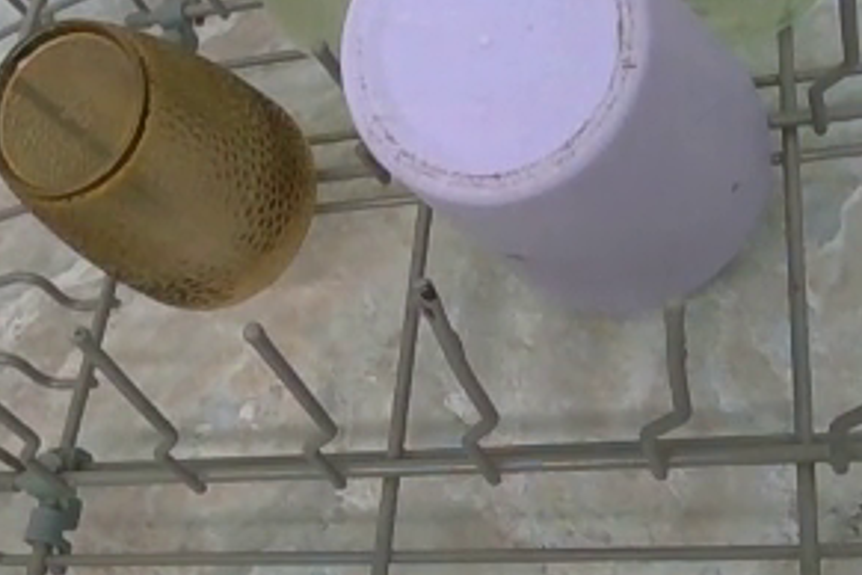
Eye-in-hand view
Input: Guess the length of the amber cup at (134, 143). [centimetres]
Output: Looks like 9.4 centimetres.
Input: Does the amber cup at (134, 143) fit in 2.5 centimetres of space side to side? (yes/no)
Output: no
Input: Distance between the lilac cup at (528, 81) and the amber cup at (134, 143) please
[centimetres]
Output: Looks like 12.4 centimetres.
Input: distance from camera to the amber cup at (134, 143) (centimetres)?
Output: Close to 29.1 centimetres.
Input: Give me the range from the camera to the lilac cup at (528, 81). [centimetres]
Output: The lilac cup at (528, 81) sits about 21.0 centimetres away.
